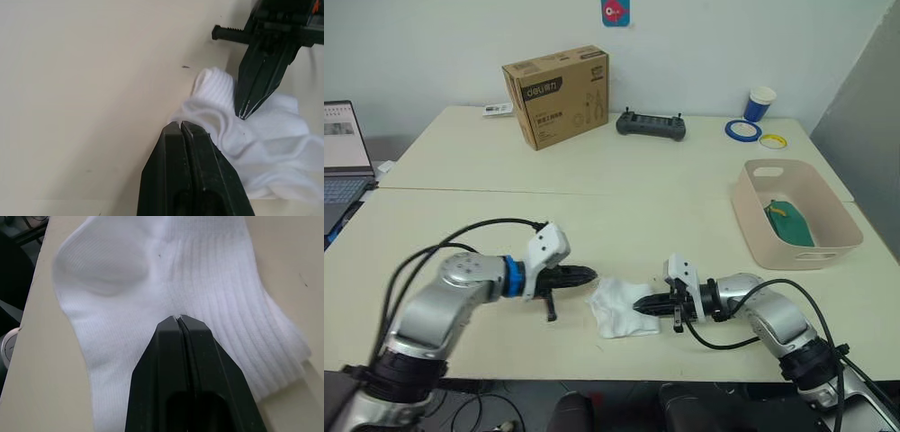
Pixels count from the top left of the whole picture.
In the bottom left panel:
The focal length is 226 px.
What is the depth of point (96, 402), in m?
0.092
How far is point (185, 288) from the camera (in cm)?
10.7
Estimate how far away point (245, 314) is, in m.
0.091
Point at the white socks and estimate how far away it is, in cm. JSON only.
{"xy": [206, 276], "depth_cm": 10.7}
